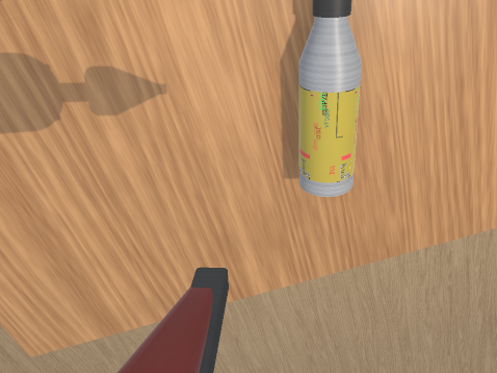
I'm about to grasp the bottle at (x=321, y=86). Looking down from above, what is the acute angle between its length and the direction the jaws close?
88 deg
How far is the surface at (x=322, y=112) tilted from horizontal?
24 deg
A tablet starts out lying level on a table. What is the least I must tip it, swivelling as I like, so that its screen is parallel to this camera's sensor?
32 deg
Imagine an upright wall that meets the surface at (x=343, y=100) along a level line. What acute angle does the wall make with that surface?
76 deg
